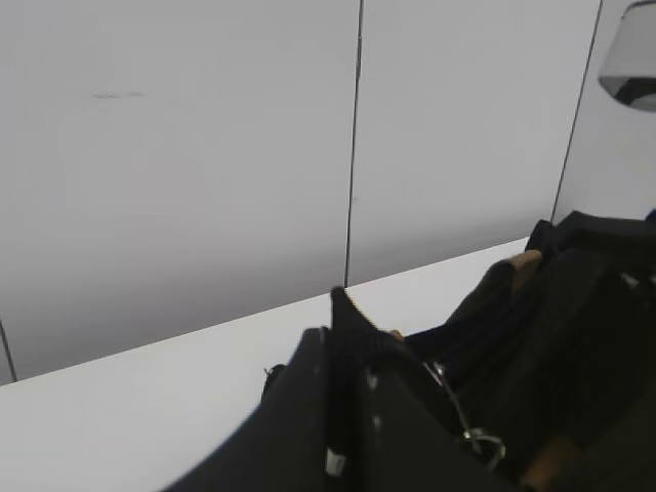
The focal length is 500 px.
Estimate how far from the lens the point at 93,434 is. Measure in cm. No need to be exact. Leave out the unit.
40

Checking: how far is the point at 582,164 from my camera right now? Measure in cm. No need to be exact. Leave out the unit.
86

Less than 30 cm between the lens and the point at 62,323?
no

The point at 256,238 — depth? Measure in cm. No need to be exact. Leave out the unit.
62

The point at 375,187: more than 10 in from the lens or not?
yes

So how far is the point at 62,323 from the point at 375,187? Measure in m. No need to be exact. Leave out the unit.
0.41

